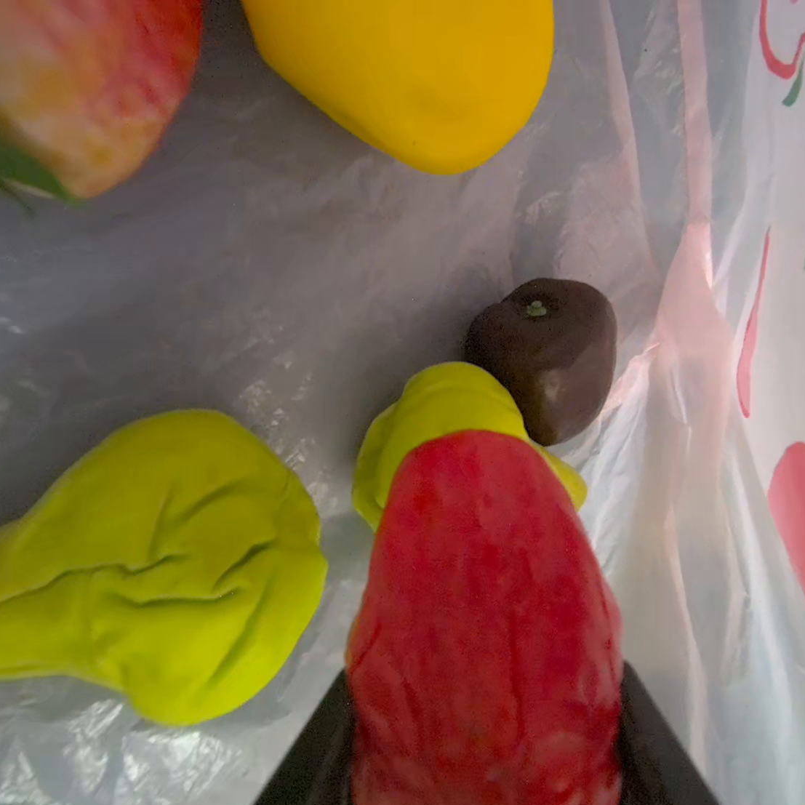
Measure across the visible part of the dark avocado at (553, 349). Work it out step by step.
Actual size ≈ 5.4 cm
Edge pixels: (507, 295), (602, 407)
Size in the image = √((602 - 507)² + (407 - 295)²) = 147 px
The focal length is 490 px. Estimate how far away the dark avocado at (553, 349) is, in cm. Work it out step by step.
Distance = focal length · actual size / size in the image = 490 · 5.4 / 147 = 18.0 cm
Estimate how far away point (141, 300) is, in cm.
12.3
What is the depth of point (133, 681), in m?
0.102
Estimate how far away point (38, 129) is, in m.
0.076
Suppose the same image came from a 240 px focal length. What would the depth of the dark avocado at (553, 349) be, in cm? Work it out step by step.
Distance = focal length · actual size / size in the image = 240 · 5.4 / 147 = 8.8 cm
